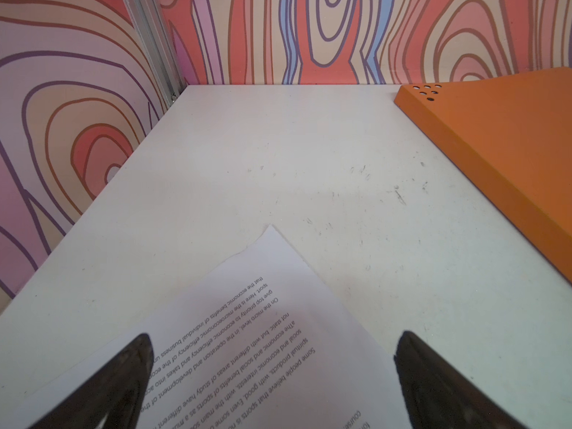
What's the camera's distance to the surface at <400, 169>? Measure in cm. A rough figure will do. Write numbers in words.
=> Twenty-five centimetres.
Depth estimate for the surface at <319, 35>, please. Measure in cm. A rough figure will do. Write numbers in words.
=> Thirty-seven centimetres.
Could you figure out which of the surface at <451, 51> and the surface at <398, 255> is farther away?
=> The surface at <451, 51>.
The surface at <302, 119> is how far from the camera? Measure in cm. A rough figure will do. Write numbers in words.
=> Thirty-two centimetres.
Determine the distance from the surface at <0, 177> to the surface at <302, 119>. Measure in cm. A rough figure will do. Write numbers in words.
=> Thirty-two centimetres.
